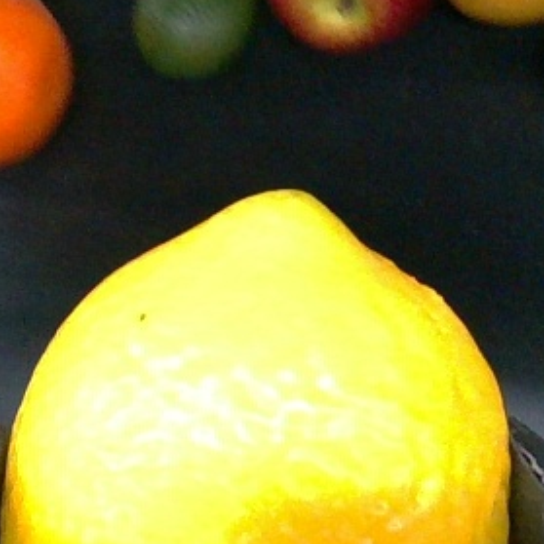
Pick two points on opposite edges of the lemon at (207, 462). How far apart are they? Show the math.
Real size ≈ 5.7 cm
Edge pixels: (8, 462), (507, 462)
Apparent size = 507 - 8 = 499 px
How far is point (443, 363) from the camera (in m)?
0.087
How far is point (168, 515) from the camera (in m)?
0.078
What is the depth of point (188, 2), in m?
0.354
